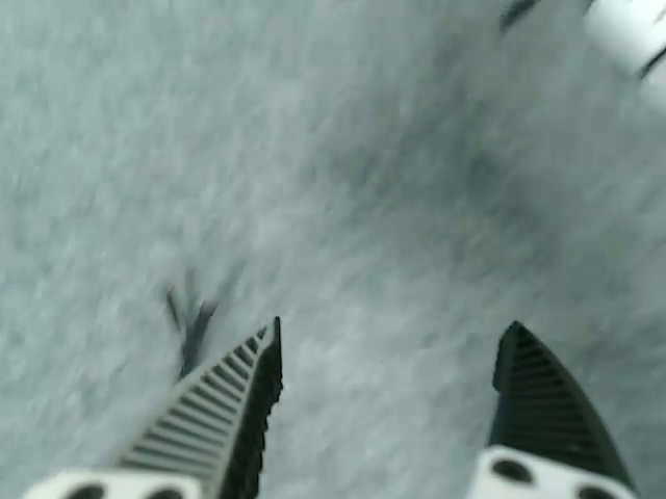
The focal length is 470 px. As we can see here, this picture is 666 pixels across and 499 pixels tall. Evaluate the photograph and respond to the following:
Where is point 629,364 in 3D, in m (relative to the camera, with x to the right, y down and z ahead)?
(0.112, 0.043, 0.174)

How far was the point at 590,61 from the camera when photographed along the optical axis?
6.36 inches

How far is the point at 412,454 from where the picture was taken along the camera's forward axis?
0.193m

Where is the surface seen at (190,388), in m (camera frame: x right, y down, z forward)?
(-0.027, 0.029, 0.097)

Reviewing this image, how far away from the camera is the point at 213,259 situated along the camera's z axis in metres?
0.199

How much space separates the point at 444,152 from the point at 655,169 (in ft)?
0.234

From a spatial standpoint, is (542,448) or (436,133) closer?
(542,448)

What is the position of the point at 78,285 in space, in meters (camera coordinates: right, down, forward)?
(-0.110, 0.018, 0.214)

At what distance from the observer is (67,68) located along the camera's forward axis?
0.640 ft

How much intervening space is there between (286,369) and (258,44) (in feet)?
0.432

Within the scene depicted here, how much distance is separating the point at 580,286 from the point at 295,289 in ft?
0.352

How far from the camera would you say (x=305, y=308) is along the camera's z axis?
0.191m

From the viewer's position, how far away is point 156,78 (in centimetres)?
19.3

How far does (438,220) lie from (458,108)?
0.042 metres

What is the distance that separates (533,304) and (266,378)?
0.114 m

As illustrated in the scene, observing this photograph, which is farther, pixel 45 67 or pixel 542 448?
pixel 45 67

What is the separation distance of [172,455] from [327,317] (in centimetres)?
11.2

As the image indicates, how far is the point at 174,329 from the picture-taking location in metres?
0.207

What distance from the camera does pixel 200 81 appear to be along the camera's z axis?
0.192 meters

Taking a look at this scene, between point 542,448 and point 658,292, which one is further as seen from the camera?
point 658,292

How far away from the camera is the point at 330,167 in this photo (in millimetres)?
186
